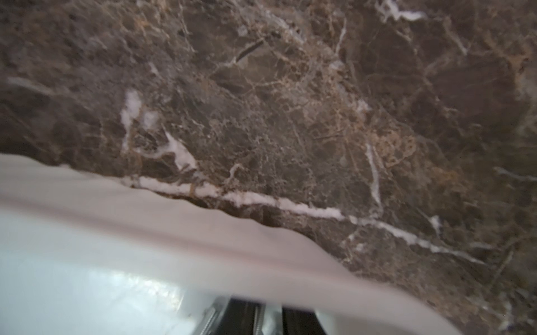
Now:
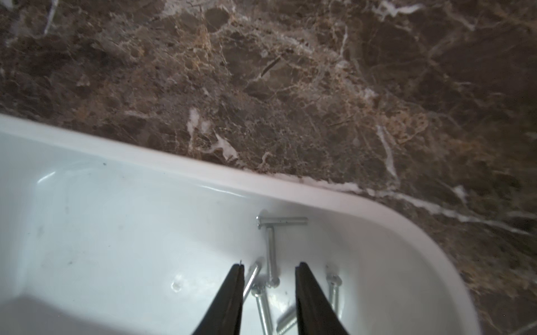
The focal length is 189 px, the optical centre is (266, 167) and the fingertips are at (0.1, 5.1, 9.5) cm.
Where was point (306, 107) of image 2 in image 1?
[291, 111]
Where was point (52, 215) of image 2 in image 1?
out of view
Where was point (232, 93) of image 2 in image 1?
[193, 77]
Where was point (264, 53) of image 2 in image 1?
[242, 30]
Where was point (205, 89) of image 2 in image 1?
[153, 65]
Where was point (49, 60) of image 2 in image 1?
out of view
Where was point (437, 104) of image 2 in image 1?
[426, 128]
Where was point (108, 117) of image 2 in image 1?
out of view
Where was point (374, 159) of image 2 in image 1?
[360, 182]
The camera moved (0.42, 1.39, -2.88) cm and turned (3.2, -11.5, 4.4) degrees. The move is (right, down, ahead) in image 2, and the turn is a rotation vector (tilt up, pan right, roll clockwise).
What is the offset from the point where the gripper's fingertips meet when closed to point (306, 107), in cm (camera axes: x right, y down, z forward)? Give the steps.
Match in image 1: (291, 111)
Lens distortion: small
With the camera's turn undone = (291, 111) rotated by (-3.2, 11.5, -4.4) degrees = (326, 117)
Shift in x = 326 - 306 = 20 px
Pixels from centre = 326 - 266 = 60 px
Depth = (focal length × move right - pixels from centre × move ahead) / shift = (189 × 0.42 - 60 × (-2.88)) / 20 = (79.38 - (-172.8)) / 20 = 252.18 / 20 = 12.6 cm
Right of the camera ≈ 2.7 cm
Down from the camera ≈ -3.8 cm
From the fingertips = (right, down, depth) - fingertips = (2.7, -3.8, 12.6) - (0.1, 5.1, 9.5) = (2.6, -8.9, 3.1) cm
Between the fingers? no
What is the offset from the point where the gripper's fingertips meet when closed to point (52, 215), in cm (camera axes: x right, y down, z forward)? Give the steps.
Match in image 1: out of view, so can't triangulate
Depth by eye ≈ 13.2 cm
Right of the camera ≈ -15.0 cm
Down from the camera ≈ 3.1 cm
From the fingertips = (right, down, depth) - fingertips = (-15.0, 3.1, 13.2) - (0.1, 5.1, 9.5) = (-15.1, -2.0, 3.7) cm
Between the fingers? no
